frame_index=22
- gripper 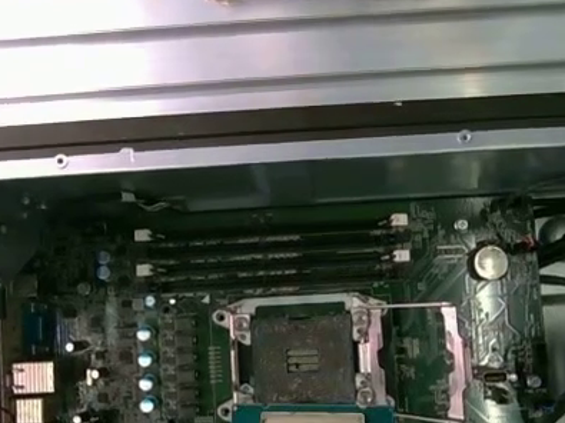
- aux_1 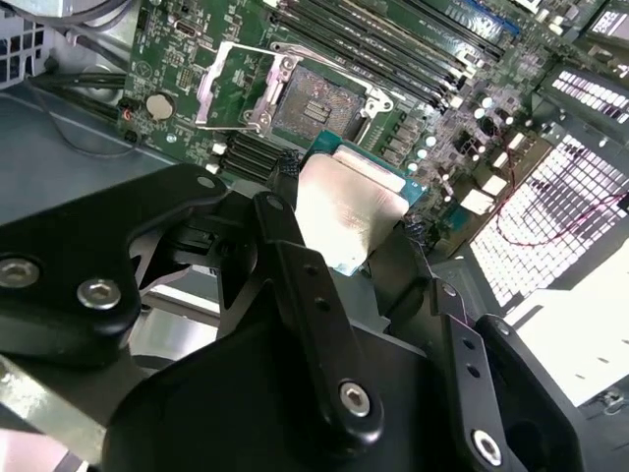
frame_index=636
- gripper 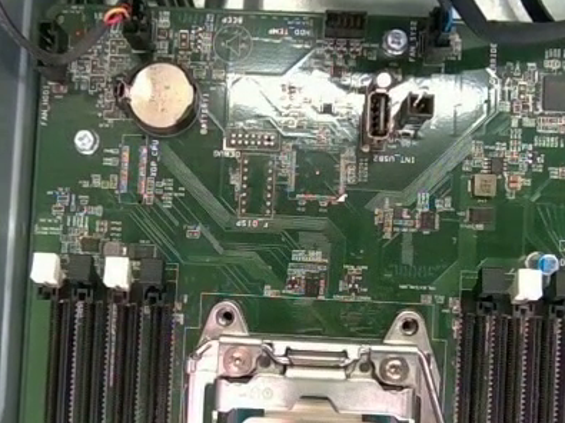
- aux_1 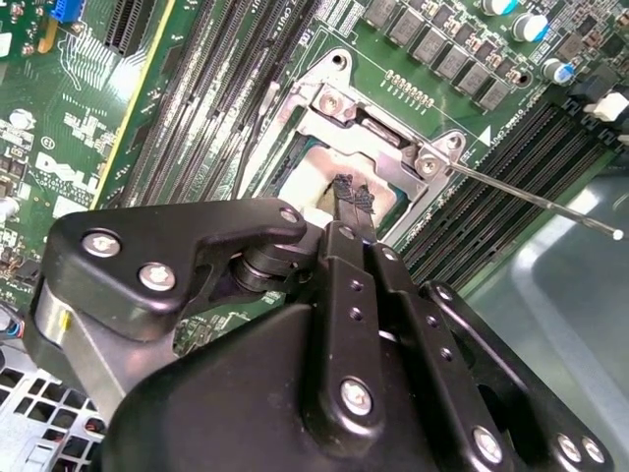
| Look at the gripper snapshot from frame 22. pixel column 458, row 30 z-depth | 37.8 cm |
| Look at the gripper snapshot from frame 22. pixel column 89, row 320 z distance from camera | 33.3 cm |
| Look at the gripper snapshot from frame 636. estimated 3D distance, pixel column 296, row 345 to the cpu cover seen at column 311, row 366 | 0.8 cm |
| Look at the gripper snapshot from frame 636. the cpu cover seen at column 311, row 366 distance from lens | 16.5 cm |
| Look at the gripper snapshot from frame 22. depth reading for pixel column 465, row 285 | 33.4 cm |
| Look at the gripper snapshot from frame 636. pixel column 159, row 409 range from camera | 16.7 cm |
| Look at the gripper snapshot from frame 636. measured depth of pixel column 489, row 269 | 15.8 cm |
